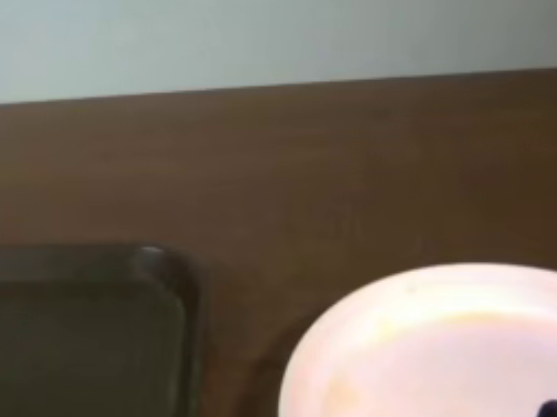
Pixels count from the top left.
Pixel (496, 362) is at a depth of 32.3 centimetres.
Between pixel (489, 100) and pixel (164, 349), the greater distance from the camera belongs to pixel (489, 100).
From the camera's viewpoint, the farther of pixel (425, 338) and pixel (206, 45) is pixel (206, 45).
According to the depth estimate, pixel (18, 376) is 33.2 centimetres from the camera.
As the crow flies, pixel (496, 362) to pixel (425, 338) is 3.0 centimetres.
